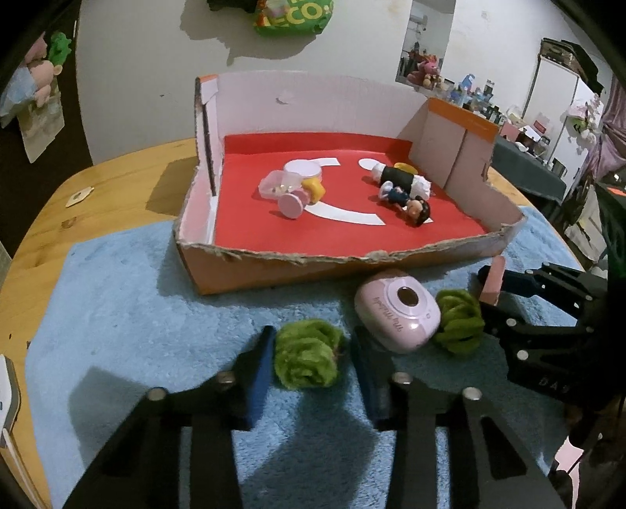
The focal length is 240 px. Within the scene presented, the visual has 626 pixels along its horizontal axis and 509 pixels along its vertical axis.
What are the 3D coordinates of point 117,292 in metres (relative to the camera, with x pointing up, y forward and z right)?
(-0.015, 0.129, -0.141)

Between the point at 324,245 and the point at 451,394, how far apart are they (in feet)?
0.42

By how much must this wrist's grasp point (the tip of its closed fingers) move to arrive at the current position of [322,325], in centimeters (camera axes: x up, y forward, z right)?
(0.8, -1.6, 0.4)

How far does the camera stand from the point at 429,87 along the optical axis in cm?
91.9

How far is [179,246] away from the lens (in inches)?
4.01

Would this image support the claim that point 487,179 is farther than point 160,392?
Yes

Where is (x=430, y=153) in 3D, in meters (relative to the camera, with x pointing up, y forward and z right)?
(0.164, 0.274, 0.162)

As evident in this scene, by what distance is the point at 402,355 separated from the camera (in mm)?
127

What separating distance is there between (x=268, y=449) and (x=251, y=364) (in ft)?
0.15

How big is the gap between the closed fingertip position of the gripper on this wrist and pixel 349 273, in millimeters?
40

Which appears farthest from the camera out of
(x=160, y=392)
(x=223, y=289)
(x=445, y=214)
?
(x=445, y=214)

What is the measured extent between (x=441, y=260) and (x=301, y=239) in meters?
0.11

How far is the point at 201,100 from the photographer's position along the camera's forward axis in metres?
0.12

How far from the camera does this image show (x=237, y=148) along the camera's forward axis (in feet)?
0.82

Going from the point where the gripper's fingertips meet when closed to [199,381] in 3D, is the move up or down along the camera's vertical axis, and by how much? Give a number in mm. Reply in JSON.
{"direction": "down", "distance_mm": 22}

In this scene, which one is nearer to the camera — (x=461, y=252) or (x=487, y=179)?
(x=461, y=252)

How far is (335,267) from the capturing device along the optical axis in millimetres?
119

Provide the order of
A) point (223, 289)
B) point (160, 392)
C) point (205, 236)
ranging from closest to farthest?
point (160, 392)
point (223, 289)
point (205, 236)

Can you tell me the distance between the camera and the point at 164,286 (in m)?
0.14

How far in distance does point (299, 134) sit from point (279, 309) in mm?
226

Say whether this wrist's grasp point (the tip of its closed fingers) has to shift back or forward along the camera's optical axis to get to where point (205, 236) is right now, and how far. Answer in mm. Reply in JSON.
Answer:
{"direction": "forward", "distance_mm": 24}

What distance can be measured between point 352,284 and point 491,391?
124 millimetres

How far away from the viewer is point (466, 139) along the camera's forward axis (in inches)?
8.23

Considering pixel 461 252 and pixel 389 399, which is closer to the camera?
pixel 389 399

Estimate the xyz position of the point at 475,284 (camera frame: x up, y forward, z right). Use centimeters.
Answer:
(-1.1, 17.0, 13.8)

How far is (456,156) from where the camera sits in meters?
0.23
